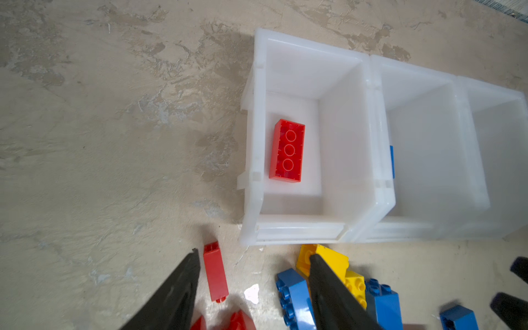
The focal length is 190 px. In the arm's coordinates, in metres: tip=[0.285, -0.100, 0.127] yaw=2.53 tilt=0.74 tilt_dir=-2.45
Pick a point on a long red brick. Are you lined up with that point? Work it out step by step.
Long red brick: pixel (286, 150)
Going straight down, the gripper lands at: (229, 236)
Gap right in the picture ≈ 0.061 m
Gap up in the picture ≈ 0.088 m
Picture right, in the arm's axes = (cos(yaw), sin(yaw)) = (cos(2.53), sin(2.53)) = (-0.819, 0.574)
Picture up, in the arm's axes = (-sin(yaw), cos(yaw)) = (-0.574, -0.819)
Move = gap right · picture right + gap up · picture up = 0.061 · (-0.819, 0.574) + 0.088 · (-0.574, -0.819) = (-0.100, -0.037) m
Target = tip + move = (0.285, -0.100) + (-0.100, -0.037) = (0.185, -0.137) m
Distance to move = √((-0.100)² + (-0.037)²) = 0.107 m
Lined up (within 0.02 m)? 0.107 ≥ 0.02, so no
